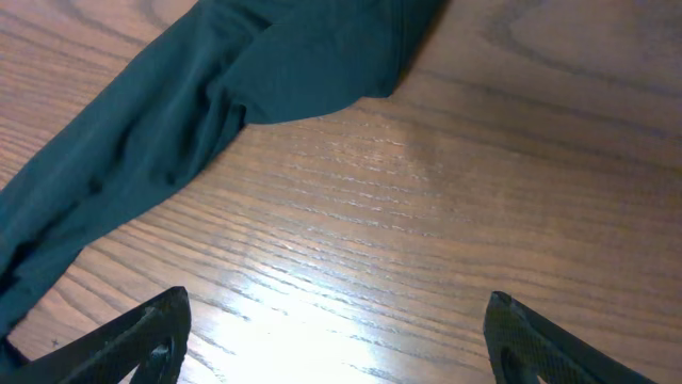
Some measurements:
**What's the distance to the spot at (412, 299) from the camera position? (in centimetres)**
about 19.7 centimetres

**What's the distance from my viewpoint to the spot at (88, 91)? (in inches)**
about 10.0 inches

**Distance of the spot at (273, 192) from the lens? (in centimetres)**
about 21.9 centimetres

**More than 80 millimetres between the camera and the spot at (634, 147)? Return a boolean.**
true

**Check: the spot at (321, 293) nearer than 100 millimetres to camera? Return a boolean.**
false

